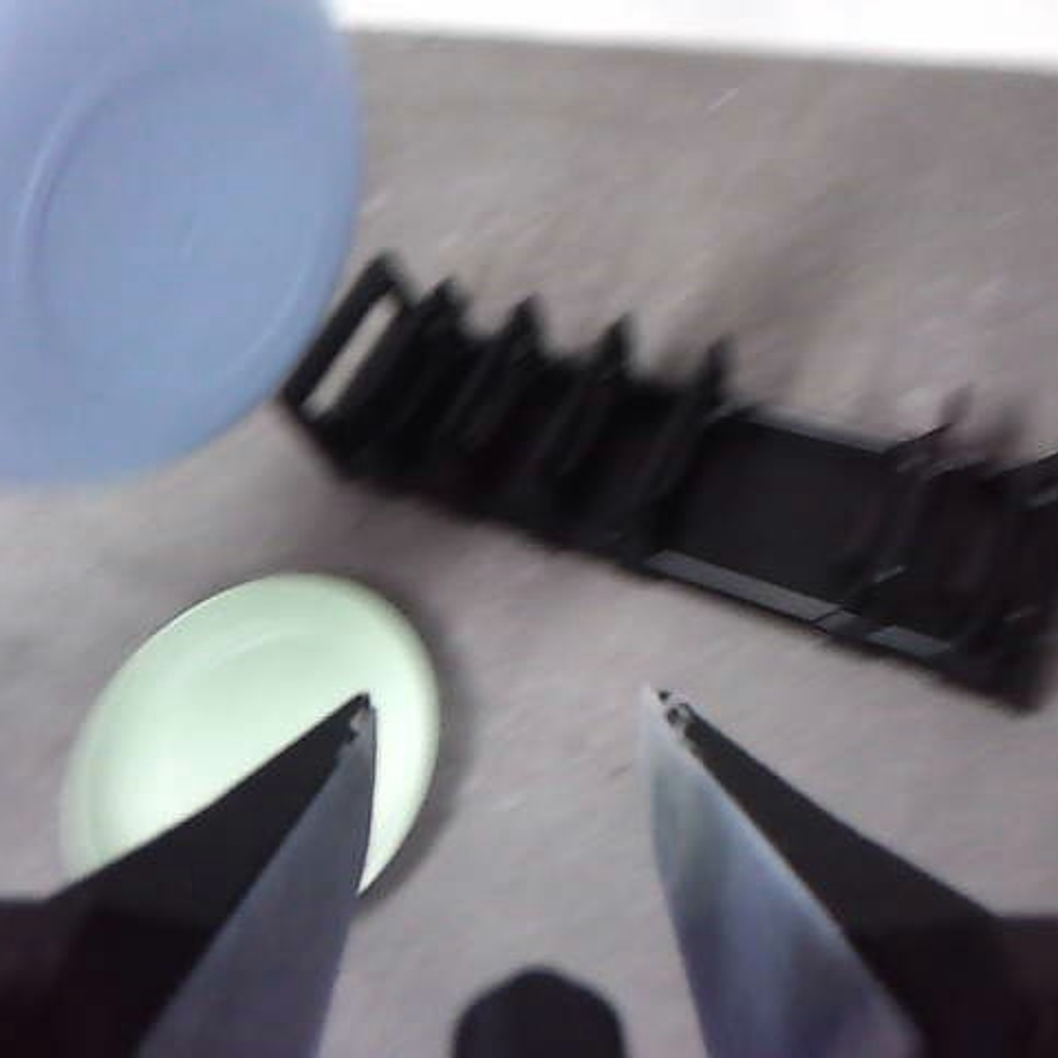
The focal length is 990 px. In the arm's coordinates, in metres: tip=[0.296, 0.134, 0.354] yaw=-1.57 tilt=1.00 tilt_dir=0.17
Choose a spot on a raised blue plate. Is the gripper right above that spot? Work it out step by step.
Raised blue plate: at (80, 221)
Spot straight below the gripper: (722, 1054)
Offset right in the picture ≈ -0.139 m
Offset up in the picture ≈ 0.178 m
Picture right, in the arm's axes = (cos(yaw), sin(yaw)) = (cos(-1.57), sin(-1.57)) = (0.001, -1.000)
Picture up, in the arm's axes = (-sin(yaw), cos(yaw)) = (1.000, 0.001)
Move = offset right * picture right + offset up * picture up = -0.139 * (0.001, -1.000) + 0.178 * (1.000, 0.001) = (0.178, 0.139) m
Goal = tip + move = (0.296, 0.134) + (0.178, 0.139) = (0.474, 0.273) m
Distance to move = sqrt(0.178^2 + 0.139^2) = 0.226 m
Lined up (within 0.02 m)? 0.226 >= 0.02, so no
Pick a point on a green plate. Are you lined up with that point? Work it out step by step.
Green plate: at (247, 715)
Spot straight below the gripper: (722, 1054)
Offset right in the picture ≈ -0.238 m
Offset up in the picture ≈ 0.168 m
Picture right, in the arm's axes = (cos(yaw), sin(yaw)) = (cos(-1.57), sin(-1.57)) = (0.001, -1.000)
Picture up, in the arm's axes = (-sin(yaw), cos(yaw)) = (1.000, 0.001)
Move = offset right * picture right + offset up * picture up = -0.238 * (0.001, -1.000) + 0.168 * (1.000, 0.001) = (0.168, 0.238) m
Goal = tip + move = (0.296, 0.134) + (0.168, 0.238) = (0.464, 0.372) m
Distance to move = sqrt(0.168^2 + 0.238^2) = 0.291 m
Lined up (within 0.02 m)? 0.291 >= 0.02, so no
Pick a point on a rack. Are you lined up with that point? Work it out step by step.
Rack: at (686, 463)
Spot straight below the gripper: (722, 1054)
Offset right in the picture ≈ 0.012 m, after correcting for the viewing angle (in raw pixels, the point is left of the landing spot)
Offset up in the picture ≈ 0.278 m
Picture right, in the arm's axes = (cos(yaw), sin(yaw)) = (cos(-1.57), sin(-1.57)) = (0.001, -1.000)
Picture up, in the arm's axes = (-sin(yaw), cos(yaw)) = (1.000, 0.001)
Move = offset right * picture right + offset up * picture up = 0.012 * (0.001, -1.000) + 0.278 * (1.000, 0.001) = (0.278, -0.012) m
Goal = tip + move = (0.296, 0.134) + (0.278, -0.012) = (0.574, 0.122) m
Distance to move = sqrt(0.278^2 + (-0.012)^2) = 0.278 m
Lined up (within 0.02 m)? 0.278 >= 0.02, so no
